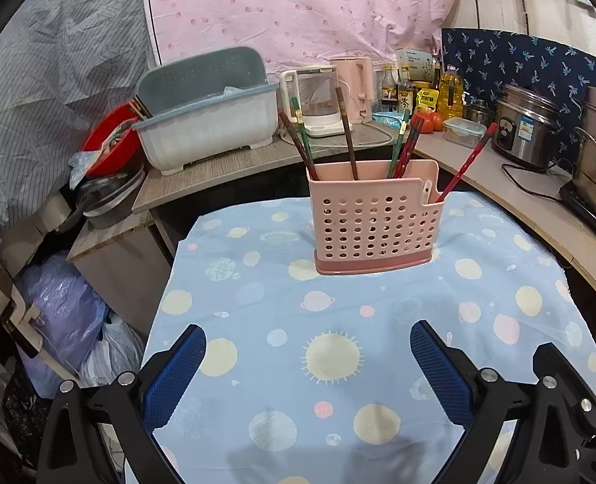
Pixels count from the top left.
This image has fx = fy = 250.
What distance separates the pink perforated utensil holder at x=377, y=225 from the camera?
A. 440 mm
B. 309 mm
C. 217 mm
B

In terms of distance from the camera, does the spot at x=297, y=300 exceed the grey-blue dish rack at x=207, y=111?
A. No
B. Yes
A

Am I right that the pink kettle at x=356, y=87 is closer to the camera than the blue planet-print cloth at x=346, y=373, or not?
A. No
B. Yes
A

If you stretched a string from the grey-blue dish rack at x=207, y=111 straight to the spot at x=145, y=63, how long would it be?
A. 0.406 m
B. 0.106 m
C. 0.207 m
A

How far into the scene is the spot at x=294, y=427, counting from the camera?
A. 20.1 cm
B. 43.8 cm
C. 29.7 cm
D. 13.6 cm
A

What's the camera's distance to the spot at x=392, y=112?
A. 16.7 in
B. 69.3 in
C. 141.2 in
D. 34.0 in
D

